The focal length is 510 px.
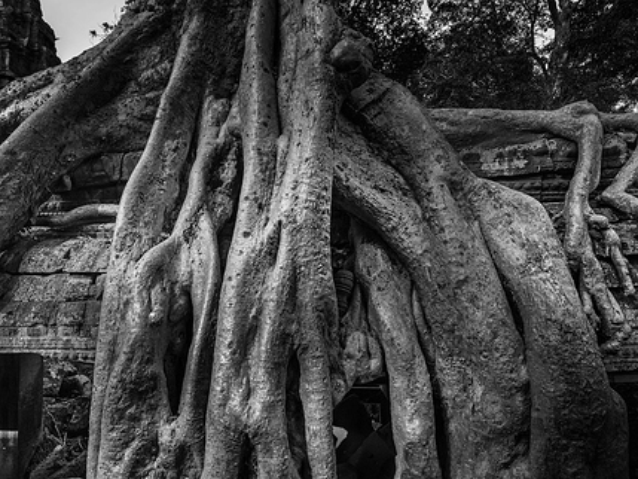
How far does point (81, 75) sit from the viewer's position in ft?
10.4

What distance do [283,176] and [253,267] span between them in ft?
1.67

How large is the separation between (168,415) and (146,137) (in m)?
1.84

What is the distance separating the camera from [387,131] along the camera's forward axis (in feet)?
10.1

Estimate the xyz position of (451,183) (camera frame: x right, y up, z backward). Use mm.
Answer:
(702, 307, -2913)

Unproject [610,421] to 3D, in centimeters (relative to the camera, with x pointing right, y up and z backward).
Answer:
(130, -83, -256)

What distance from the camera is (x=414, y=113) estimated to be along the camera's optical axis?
308 centimetres

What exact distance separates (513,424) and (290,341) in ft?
3.63

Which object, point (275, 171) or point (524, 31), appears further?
point (524, 31)

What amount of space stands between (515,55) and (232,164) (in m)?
7.56

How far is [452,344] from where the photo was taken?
266 cm

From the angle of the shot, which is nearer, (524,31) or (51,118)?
(51,118)

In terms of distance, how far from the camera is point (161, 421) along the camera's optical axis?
241 centimetres

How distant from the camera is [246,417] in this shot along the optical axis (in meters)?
2.31

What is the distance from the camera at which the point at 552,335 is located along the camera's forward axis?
2525 mm

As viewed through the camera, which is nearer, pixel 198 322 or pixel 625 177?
pixel 198 322

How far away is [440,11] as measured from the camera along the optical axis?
29.2ft

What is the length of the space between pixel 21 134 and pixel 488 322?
2.84 metres

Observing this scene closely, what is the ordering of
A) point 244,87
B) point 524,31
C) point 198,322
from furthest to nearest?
1. point 524,31
2. point 244,87
3. point 198,322

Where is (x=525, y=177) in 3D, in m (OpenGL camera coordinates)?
(1.39, 0.43, -3.75)

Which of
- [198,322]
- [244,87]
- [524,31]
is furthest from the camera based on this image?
[524,31]

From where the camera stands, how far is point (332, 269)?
108 inches

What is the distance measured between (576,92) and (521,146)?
5.67 meters
